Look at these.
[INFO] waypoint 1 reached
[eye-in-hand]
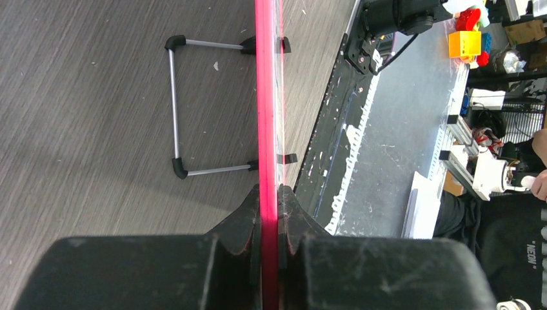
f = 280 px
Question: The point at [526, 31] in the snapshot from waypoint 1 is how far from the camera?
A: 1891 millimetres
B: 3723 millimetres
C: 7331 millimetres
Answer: B

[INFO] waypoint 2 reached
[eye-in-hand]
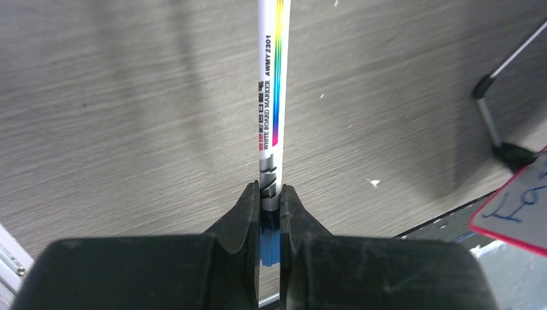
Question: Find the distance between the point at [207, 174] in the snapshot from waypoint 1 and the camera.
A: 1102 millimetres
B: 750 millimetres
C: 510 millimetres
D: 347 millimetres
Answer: D

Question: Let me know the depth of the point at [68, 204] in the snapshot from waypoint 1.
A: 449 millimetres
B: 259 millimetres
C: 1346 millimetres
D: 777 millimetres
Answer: B

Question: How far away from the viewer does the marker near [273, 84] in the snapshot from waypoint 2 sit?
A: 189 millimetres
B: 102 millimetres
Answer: B

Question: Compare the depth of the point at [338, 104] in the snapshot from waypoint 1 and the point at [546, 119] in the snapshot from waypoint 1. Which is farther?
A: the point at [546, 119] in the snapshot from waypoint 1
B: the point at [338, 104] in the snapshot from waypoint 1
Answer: A

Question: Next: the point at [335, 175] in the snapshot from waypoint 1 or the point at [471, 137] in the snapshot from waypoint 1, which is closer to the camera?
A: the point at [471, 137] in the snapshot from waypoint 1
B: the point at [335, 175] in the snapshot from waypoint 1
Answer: B

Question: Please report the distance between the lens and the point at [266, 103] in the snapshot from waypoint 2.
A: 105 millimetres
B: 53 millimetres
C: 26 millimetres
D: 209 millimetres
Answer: A

